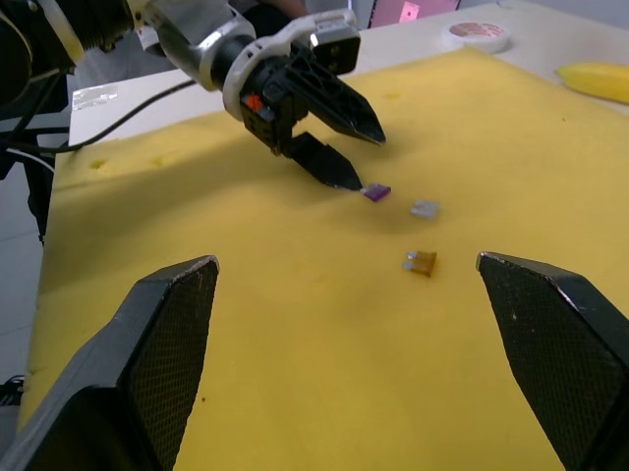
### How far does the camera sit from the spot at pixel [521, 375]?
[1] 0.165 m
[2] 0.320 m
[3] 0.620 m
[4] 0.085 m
[4]

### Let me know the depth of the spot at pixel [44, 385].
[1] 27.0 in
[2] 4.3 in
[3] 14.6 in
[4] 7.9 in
[4]

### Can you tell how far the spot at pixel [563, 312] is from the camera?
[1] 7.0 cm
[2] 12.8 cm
[1]

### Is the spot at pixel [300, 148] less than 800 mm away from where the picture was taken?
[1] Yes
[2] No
[1]

